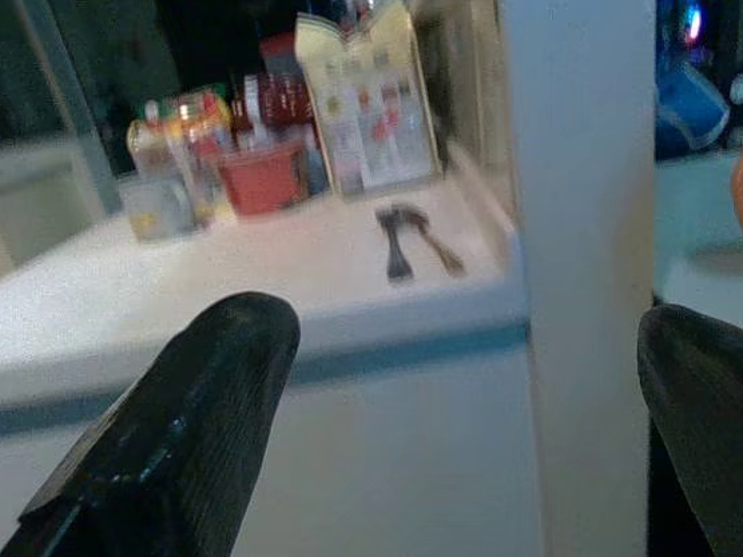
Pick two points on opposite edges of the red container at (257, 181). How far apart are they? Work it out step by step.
Real size ~ 10.0 cm
Edge pixels: (226, 188), (304, 172)
Apparent size = sqrt((304 - 226)**2 + (188 - 172)**2) = 80 px
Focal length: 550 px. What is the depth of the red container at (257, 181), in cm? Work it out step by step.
Depth = focal length * real size / apparent size = 550 * 10.0 / 80 = 68.8 cm
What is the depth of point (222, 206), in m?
0.725
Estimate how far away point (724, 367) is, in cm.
7.6
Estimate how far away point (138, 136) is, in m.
0.719
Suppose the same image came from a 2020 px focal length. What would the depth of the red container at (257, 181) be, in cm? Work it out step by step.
Depth = focal length * real size / apparent size = 2020 * 10.0 / 80 = 252.5 cm
